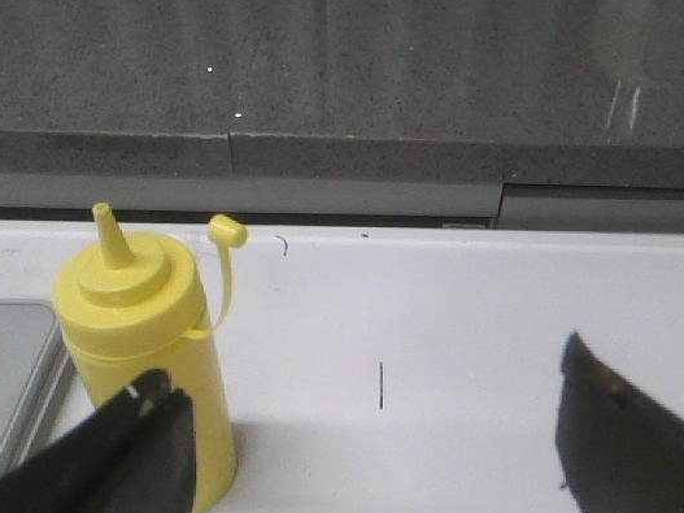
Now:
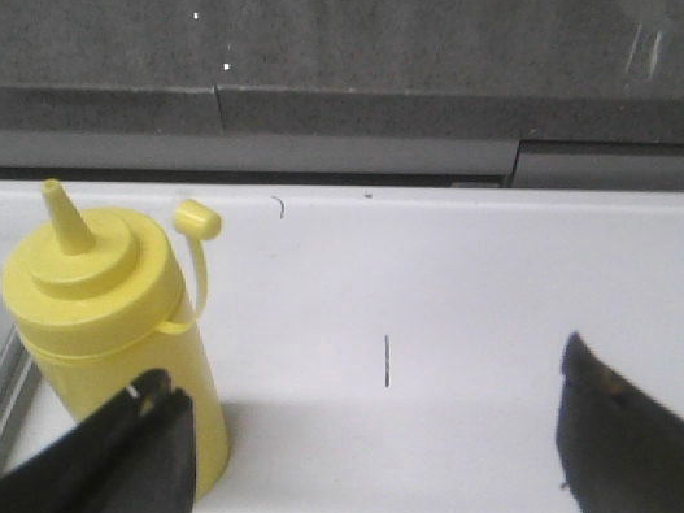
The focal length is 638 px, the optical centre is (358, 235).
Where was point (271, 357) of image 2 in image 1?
[276, 379]
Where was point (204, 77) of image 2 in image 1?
[217, 124]
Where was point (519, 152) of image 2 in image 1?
[503, 195]
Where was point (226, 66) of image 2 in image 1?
[237, 115]
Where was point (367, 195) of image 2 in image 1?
[364, 234]
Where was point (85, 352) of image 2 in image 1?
[121, 355]
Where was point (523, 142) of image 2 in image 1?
[506, 185]
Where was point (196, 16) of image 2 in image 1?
[210, 69]
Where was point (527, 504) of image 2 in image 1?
out of view
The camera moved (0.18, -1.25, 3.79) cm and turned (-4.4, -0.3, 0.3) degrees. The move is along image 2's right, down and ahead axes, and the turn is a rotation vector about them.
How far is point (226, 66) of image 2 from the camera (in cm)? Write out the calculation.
In image 1: (237, 115)
Lens distortion: small
Without the rotation = (237, 115) rotated by (4.4, 0.3, -0.3) degrees = (238, 64)
Disparity in x = 238 − 226 = 12 px
Pixels from centre = 238 − 358 = -120 px
Depth = (focal length × move right − pixels from centre × move ahead) / disparity = (638 × 0.18 − (-120) × 3.79) / 12 = (114.84 − (-454.8)) / 12 = 569.64 / 12 = 47.5 cm
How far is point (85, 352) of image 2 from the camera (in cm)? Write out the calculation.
In image 1: (121, 355)
Lens distortion: small
Without the rotation = (121, 355) rotated by (4.4, 0.3, -0.3) degrees = (128, 306)
Disparity in y = 306 − 352 = -46 px
Pixels from centre = 306 − 235 = 71 px
Depth = (focal length × move down − pixels from centre × move ahead) / disparity = (638 × (-1.25) − 71 × 3.79) / (-46) = (-797.5 − 269.09) / (-46) = -1066.59 / (-46) = 23.2 cm
